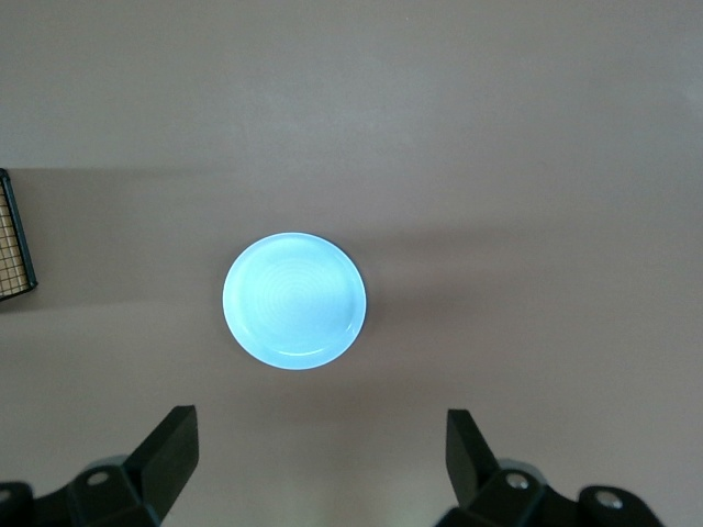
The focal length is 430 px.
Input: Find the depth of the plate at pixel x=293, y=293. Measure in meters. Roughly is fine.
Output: roughly 0.56m
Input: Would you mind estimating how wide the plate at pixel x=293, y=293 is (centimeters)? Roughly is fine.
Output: roughly 18cm
